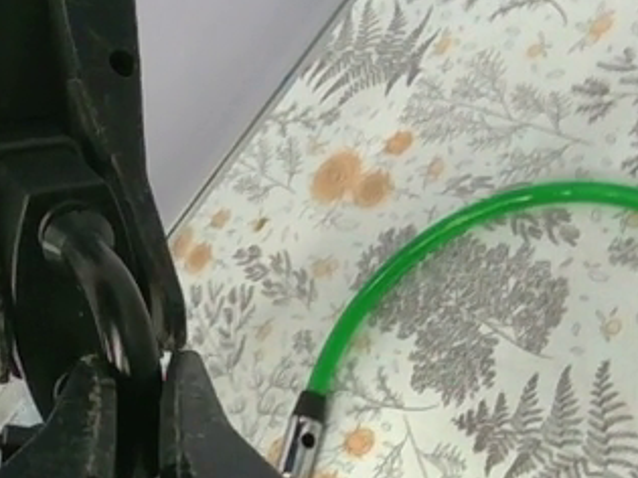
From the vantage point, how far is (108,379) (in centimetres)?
12.3

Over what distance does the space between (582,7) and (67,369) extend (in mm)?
524

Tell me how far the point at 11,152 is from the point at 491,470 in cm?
38.1

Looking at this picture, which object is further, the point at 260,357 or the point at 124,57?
the point at 260,357

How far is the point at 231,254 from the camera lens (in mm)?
714

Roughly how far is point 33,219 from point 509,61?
0.51 metres

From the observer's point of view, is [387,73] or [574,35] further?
[387,73]

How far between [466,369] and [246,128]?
372mm

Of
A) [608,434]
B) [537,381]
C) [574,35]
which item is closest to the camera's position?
[608,434]

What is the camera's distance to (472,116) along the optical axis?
62.5 cm

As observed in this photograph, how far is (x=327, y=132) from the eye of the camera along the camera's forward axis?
712 mm

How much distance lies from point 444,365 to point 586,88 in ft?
0.63

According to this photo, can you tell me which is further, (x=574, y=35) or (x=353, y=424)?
(x=574, y=35)

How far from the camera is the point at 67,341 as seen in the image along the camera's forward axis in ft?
0.54

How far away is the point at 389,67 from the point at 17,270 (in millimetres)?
567

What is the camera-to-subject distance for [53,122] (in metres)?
0.23

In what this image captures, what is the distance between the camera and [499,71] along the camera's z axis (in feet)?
2.06

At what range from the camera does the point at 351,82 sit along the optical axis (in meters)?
0.72

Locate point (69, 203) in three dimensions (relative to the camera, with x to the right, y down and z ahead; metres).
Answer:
(-0.050, -0.007, 0.170)

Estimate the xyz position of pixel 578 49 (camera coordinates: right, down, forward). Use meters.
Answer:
(0.159, -0.119, 0.597)

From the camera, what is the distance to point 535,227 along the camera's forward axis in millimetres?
553

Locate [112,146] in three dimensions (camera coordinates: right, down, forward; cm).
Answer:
(-4.9, -2.2, 20.2)

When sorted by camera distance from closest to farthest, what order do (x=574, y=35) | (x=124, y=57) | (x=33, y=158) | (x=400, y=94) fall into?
(x=33, y=158) → (x=124, y=57) → (x=574, y=35) → (x=400, y=94)
